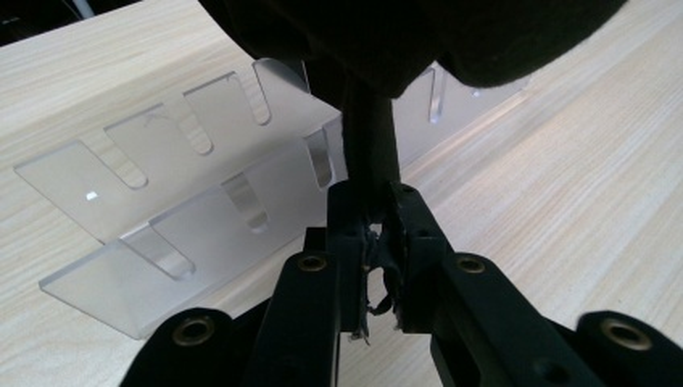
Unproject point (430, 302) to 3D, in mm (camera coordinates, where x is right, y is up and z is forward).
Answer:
(21, -25, 82)

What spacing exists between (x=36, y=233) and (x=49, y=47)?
234mm

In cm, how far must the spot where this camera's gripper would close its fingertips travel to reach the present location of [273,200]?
6.0

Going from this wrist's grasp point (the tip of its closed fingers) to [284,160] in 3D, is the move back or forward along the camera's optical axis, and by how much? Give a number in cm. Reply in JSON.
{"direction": "forward", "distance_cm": 3.2}

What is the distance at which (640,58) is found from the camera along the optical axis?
282mm

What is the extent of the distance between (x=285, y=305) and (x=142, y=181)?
163 mm

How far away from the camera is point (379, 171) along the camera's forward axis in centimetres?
9.8

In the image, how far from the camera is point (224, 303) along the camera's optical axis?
177 millimetres

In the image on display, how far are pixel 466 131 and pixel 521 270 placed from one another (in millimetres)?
104

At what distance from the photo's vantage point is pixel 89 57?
325 mm

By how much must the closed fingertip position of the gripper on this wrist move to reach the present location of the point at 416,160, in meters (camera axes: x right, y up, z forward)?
(0.039, 0.029, 0.115)

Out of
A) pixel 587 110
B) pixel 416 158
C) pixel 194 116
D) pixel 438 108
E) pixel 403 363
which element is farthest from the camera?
pixel 587 110

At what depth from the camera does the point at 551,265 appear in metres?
0.181

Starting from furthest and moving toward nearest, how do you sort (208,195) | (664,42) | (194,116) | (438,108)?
(664,42)
(438,108)
(194,116)
(208,195)

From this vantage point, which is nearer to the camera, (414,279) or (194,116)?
(414,279)

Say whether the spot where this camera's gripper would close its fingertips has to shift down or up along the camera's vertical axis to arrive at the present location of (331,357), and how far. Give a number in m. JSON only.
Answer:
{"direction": "down", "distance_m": 0.017}

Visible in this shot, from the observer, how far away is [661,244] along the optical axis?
185mm

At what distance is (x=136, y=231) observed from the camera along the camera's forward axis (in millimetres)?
123

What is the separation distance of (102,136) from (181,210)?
0.183m

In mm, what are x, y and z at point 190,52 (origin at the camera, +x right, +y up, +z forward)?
(-139, 130, 320)

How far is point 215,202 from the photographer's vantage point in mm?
136

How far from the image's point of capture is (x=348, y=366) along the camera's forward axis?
0.518ft

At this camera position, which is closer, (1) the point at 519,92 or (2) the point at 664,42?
(1) the point at 519,92

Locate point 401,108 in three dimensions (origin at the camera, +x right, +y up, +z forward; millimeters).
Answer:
(31, 43, 178)

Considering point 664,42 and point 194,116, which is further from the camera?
point 664,42

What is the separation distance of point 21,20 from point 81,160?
5.969ft

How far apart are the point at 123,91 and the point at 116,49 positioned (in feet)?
0.243
